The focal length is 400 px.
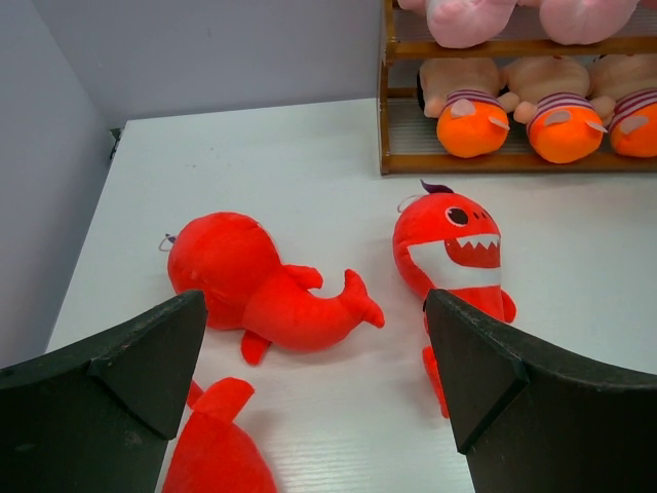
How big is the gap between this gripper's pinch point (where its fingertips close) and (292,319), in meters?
0.228

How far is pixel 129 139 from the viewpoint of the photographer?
64.0 centimetres

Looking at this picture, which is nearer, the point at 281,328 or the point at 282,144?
the point at 281,328

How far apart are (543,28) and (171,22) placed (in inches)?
18.91

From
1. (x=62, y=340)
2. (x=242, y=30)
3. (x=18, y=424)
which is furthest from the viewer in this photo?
(x=242, y=30)

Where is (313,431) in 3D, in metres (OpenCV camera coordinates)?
(-0.016, 0.165, 0.368)

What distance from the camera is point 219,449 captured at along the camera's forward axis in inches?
11.70

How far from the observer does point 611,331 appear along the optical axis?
0.411 metres

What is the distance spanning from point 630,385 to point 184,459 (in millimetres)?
302

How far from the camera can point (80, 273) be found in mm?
486

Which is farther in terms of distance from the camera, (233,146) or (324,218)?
(233,146)

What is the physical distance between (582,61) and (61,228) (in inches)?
29.08

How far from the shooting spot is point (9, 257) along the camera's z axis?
17.54 inches

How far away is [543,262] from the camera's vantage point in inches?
18.28

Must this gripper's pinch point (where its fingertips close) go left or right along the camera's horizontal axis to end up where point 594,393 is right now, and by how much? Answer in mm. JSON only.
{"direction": "right", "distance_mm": 43}

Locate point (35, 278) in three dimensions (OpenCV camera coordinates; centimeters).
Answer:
(-35.7, 3.2, 47.9)

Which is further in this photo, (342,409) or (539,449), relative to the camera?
(342,409)

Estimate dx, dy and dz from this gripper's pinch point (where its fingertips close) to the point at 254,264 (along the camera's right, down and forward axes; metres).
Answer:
(-0.065, -0.005, 0.221)

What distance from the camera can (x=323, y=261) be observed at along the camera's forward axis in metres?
0.481

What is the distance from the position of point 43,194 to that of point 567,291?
64.4cm

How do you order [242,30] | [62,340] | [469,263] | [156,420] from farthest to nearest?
[242,30], [62,340], [469,263], [156,420]

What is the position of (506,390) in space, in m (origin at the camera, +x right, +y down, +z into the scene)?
(0.037, 0.029, 0.084)

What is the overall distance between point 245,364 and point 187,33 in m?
0.476

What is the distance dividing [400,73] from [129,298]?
50.3 centimetres

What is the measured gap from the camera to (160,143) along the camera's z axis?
629 millimetres

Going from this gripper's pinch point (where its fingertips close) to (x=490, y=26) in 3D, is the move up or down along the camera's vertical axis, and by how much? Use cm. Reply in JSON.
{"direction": "up", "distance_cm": 25.4}

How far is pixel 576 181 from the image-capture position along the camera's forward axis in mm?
537
